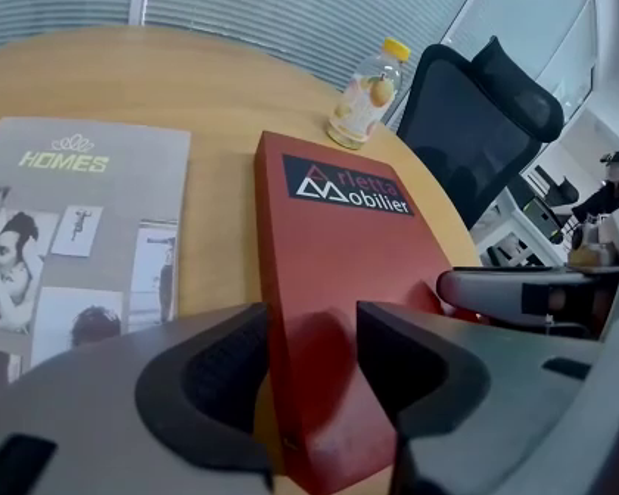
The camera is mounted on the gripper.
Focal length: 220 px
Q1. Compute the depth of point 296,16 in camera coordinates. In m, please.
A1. 0.449 m.

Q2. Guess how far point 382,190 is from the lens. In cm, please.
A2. 21.3 cm.

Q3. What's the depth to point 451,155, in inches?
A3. 22.0 in.

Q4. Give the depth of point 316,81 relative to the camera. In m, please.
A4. 0.478 m.

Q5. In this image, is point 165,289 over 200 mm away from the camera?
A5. No.

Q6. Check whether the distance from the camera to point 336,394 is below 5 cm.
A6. No.

